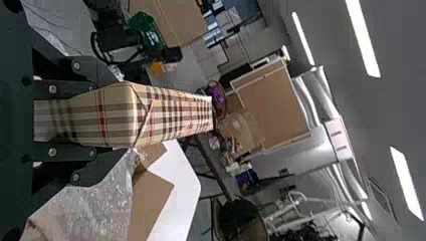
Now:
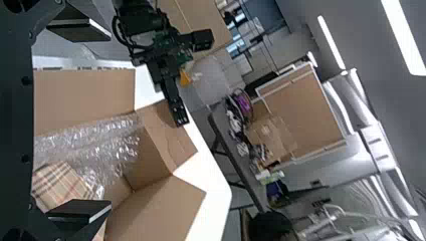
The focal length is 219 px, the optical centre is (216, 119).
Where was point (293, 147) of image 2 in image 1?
[261, 141]
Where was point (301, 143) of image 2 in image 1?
[271, 134]
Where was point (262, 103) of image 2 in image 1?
[236, 96]
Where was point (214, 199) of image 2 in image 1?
[183, 191]
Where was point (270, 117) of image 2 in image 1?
[242, 112]
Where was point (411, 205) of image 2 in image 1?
[363, 189]
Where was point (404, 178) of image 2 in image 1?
[358, 166]
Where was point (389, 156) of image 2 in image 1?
[347, 147]
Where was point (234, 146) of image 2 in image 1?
[206, 140]
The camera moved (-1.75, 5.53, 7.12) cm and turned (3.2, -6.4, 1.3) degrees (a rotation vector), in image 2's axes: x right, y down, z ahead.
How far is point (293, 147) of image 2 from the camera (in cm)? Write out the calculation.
Same point in image 1: (261, 141)
Lens distortion: small
Without the rotation = (261, 141) rotated by (-3.2, 6.4, -1.3) degrees = (288, 153)
Parallax in y = 153 - 147 = 6 px, too small to triangulate
Depth by eye ≈ 189.6 cm
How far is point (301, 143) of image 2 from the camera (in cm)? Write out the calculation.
Same point in image 1: (271, 134)
Lens distortion: small
Without the rotation = (271, 134) rotated by (-3.2, 6.4, -1.3) degrees = (299, 146)
Parallax in y = 146 - 143 = 3 px, too small to triangulate
Depth by eye ≈ 358.0 cm
